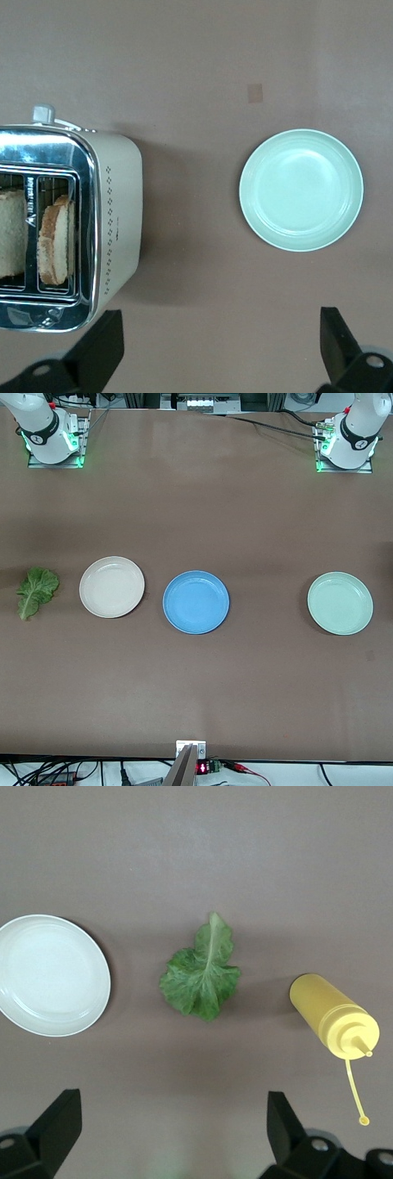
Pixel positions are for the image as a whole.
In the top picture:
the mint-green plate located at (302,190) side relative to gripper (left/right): right
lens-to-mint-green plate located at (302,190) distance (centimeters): 55.0
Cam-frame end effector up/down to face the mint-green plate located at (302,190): up
